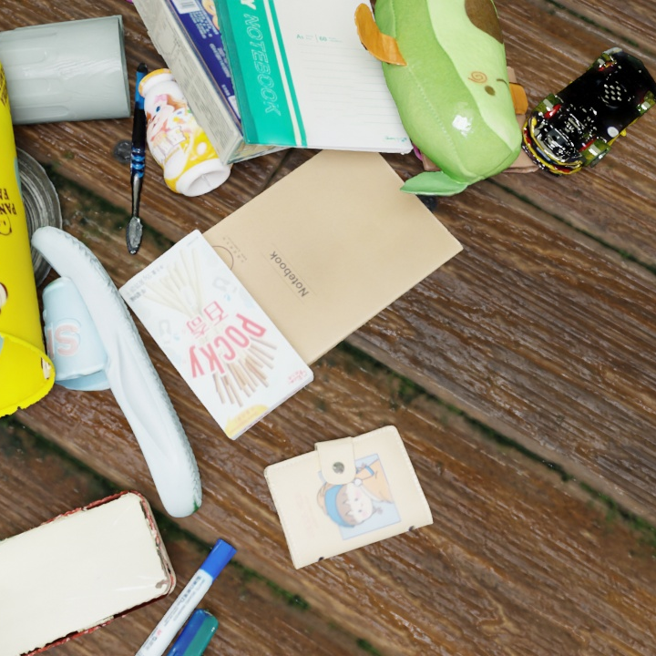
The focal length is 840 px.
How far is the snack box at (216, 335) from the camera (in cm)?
68.3
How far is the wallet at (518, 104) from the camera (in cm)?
73.8
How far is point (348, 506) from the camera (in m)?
0.647
